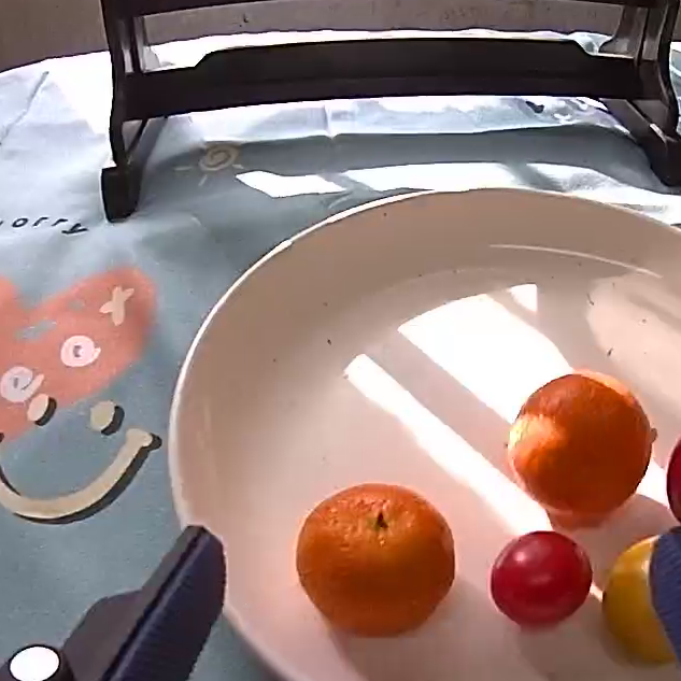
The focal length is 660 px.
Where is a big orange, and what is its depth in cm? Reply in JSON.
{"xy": [580, 441], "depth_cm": 18.9}
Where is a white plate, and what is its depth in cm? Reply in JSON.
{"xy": [263, 342], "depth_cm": 24.8}
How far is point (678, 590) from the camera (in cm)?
10.2
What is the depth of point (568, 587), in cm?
17.5
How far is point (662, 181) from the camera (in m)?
0.402
